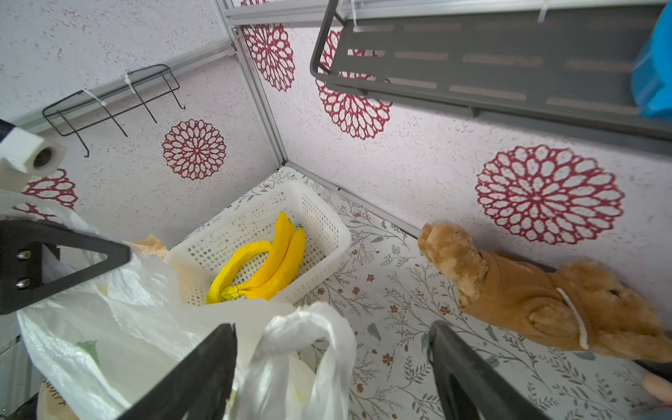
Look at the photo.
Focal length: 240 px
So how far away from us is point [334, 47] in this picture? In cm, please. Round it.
approximately 45 cm
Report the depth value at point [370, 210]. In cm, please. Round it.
approximately 63 cm
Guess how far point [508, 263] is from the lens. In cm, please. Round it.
approximately 37 cm
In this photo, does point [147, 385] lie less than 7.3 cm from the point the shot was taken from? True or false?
false
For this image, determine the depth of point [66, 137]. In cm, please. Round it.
approximately 51 cm
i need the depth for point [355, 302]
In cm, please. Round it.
approximately 47 cm
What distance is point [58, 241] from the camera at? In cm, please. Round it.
approximately 19 cm
